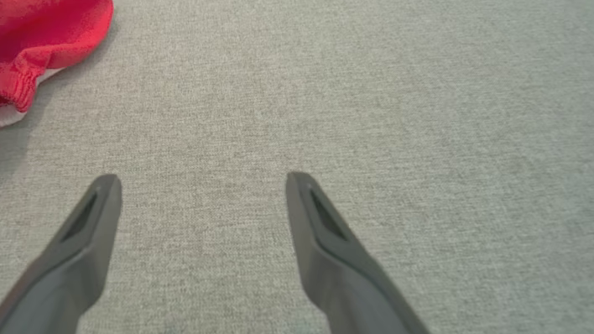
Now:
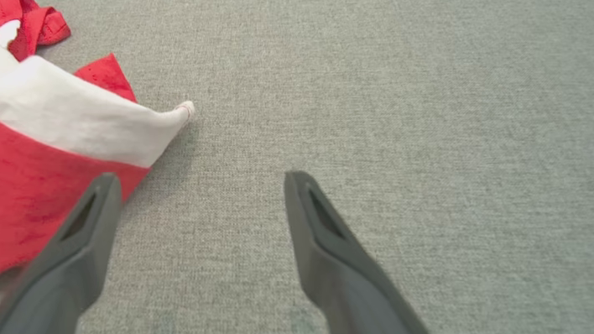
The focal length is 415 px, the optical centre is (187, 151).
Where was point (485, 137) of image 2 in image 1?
[356, 108]
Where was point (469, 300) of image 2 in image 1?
hidden
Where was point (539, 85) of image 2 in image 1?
[407, 61]
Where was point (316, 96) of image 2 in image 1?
[214, 84]
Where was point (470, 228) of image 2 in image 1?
[337, 185]
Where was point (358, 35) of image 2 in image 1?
[256, 28]
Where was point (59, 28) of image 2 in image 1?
out of view
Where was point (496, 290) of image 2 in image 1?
[356, 235]
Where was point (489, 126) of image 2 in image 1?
[361, 98]
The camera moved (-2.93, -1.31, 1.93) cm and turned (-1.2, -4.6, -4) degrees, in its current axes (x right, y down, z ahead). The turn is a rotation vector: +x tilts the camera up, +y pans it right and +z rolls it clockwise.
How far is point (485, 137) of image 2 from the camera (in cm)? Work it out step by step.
Match in image 1: (356, 108)
Lens distortion: small
Without the rotation = (356, 108) rotated by (1.2, 4.6, 4) degrees = (400, 111)
Disparity in x = 400 − 485 = -85 px
Pixels from centre = 400 − 187 = 213 px
Depth = (focal length × move right − pixels from centre × move ahead) ÷ disparity = (415 × (-2.93) − 213 × 1.93) ÷ (-85) = (-1215.95 − 411.09) ÷ (-85) = -1627.04 ÷ (-85) = 19.1 cm
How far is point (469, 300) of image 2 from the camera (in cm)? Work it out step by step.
Match in image 1: hidden, so can't triangulate
Depth ≈ 14.1 cm
